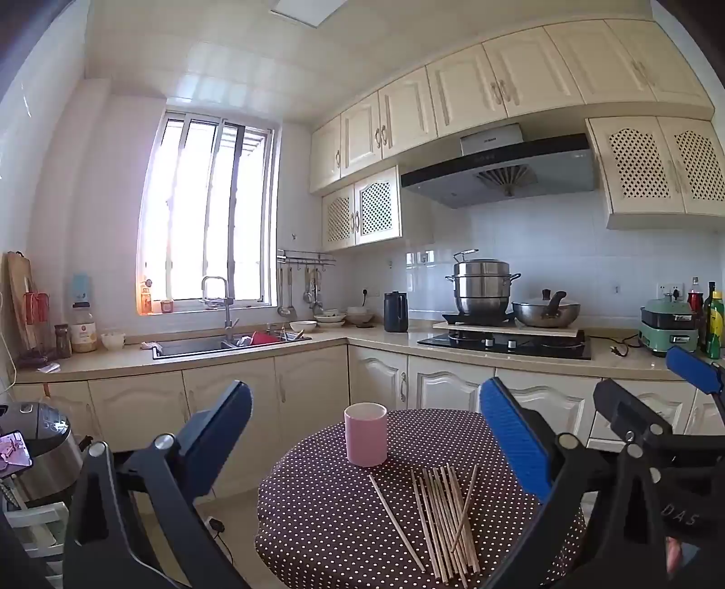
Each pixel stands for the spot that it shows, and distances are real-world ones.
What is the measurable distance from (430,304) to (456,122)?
1104mm

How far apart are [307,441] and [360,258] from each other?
1734mm

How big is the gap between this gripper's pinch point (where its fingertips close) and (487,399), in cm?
5.8

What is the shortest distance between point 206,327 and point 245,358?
549mm

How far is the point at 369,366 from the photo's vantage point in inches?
53.40

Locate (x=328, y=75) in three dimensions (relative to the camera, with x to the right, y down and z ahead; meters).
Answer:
(-0.219, -1.381, 1.260)

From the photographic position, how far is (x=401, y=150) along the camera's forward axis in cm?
129.7

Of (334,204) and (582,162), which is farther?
(334,204)

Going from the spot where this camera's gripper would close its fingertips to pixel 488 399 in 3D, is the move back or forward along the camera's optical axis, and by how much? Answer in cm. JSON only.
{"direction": "back", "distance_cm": 2.7}

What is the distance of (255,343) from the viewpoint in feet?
4.303

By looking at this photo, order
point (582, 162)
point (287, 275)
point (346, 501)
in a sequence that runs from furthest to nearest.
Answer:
point (287, 275) > point (582, 162) > point (346, 501)

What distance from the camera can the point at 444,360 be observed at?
104.8cm

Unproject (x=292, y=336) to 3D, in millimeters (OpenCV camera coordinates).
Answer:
(-385, 173, 1465)

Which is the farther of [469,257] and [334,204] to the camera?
[334,204]

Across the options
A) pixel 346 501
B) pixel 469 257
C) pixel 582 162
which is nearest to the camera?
pixel 346 501

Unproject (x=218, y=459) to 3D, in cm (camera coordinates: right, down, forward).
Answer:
(-5.2, 5.5, 7.9)

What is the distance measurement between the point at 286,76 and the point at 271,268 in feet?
4.183

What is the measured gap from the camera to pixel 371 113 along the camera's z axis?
4.686 feet

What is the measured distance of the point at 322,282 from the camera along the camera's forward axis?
201.7 centimetres

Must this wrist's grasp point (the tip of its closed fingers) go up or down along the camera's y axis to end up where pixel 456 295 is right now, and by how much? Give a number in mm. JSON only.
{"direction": "up", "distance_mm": 76}

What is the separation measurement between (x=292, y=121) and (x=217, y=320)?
1.540 metres

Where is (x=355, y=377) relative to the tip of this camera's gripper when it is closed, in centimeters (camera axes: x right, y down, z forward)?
(-5.0, 35.3, 131.4)

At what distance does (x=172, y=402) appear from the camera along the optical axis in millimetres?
842

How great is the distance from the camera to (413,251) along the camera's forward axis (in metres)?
1.829

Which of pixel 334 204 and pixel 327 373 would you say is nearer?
pixel 327 373

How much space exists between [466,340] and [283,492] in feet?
3.282

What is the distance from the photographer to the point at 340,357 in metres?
1.424
